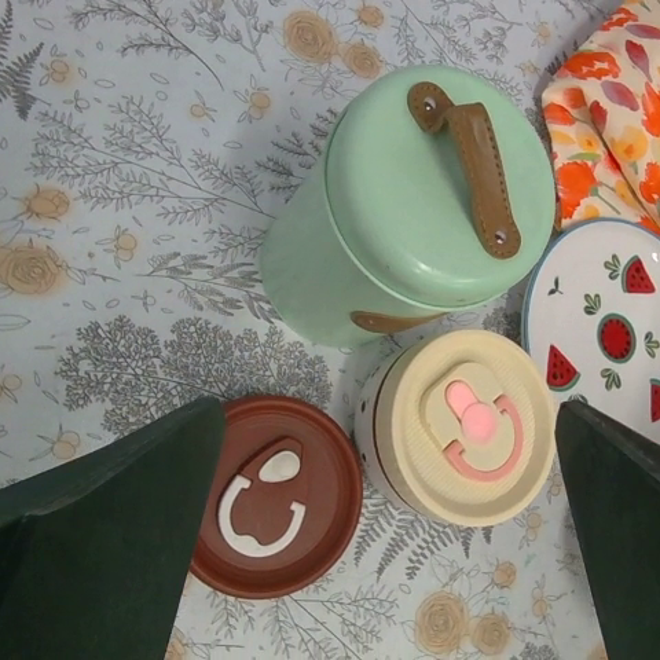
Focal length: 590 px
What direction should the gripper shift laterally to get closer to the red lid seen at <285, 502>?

left

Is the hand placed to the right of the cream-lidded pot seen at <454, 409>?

no

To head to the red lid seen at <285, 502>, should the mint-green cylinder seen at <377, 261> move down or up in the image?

down

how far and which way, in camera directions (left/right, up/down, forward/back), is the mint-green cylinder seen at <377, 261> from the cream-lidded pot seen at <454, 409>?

left by 41 millimeters, up by 72 millimeters and back by 101 millimeters

